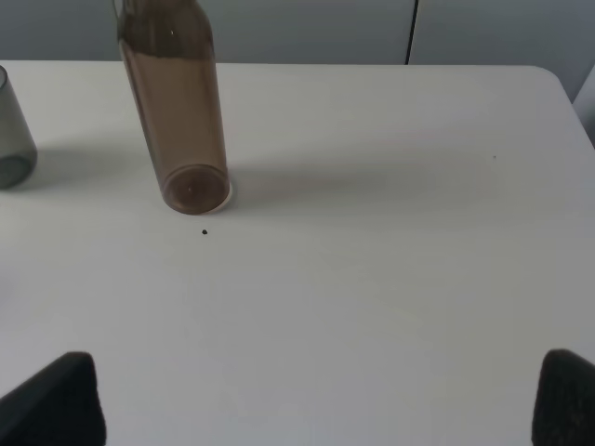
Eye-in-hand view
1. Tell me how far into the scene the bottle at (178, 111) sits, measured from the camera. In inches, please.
16 inches
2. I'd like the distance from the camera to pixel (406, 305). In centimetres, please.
45 centimetres
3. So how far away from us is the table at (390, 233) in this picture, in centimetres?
49 centimetres
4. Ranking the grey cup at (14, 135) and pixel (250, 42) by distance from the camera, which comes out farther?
Pixel (250, 42)
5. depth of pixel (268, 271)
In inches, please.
18 inches
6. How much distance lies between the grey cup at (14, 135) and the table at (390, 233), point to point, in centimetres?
34 centimetres
